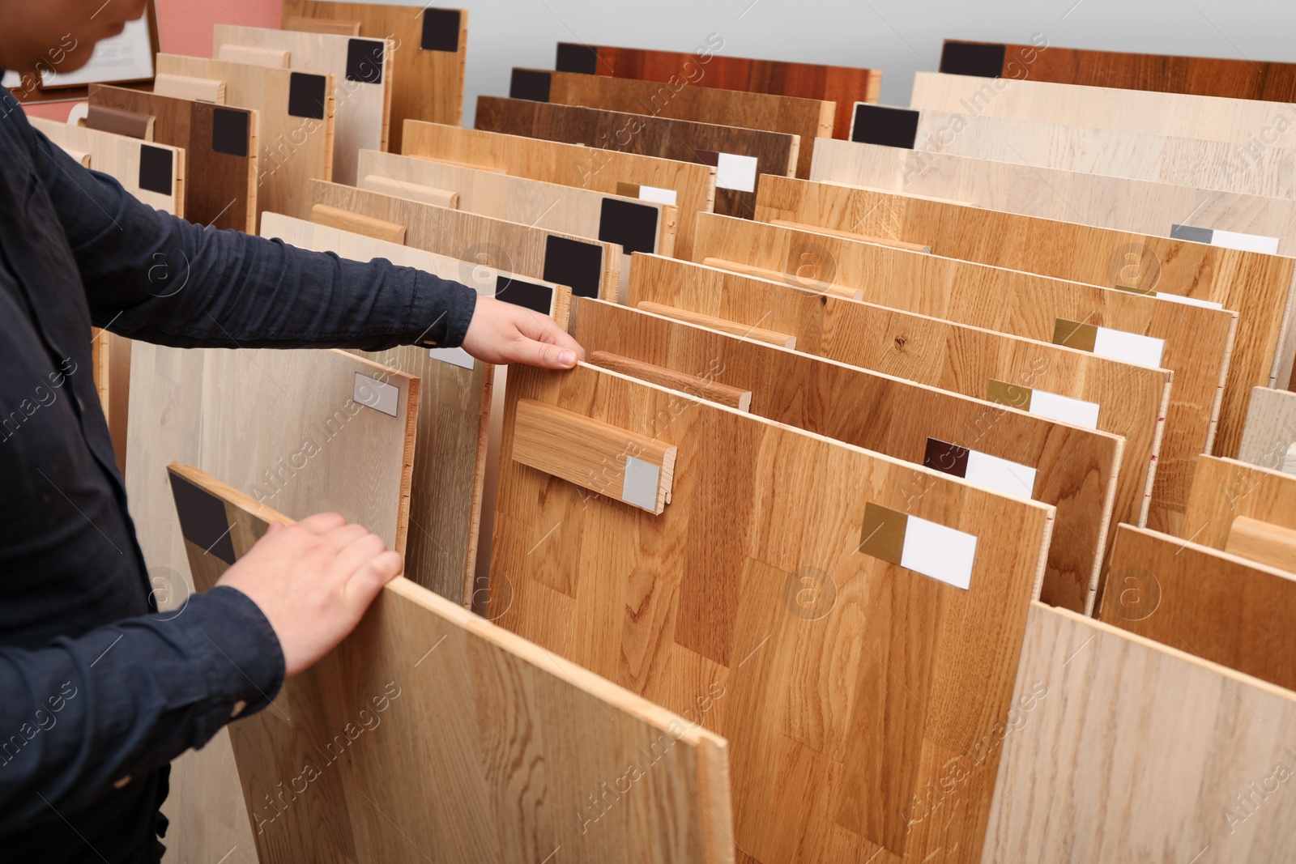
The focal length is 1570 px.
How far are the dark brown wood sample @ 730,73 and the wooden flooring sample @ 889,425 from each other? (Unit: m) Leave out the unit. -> 1.29
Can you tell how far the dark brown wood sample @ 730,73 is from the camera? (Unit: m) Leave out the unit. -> 2.37
